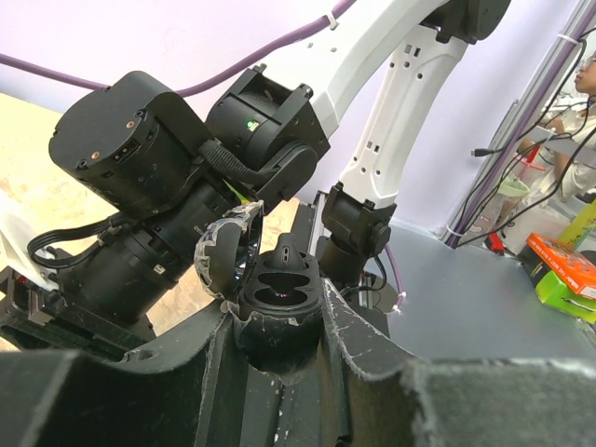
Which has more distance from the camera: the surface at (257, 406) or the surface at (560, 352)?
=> surface at (560, 352)
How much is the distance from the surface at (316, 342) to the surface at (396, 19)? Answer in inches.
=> 10
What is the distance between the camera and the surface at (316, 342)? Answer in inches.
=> 4
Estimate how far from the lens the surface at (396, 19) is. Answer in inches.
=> 11
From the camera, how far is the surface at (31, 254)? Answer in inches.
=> 8
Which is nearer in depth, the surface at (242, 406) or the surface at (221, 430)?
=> surface at (221, 430)
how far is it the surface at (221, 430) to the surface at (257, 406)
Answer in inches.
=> 11
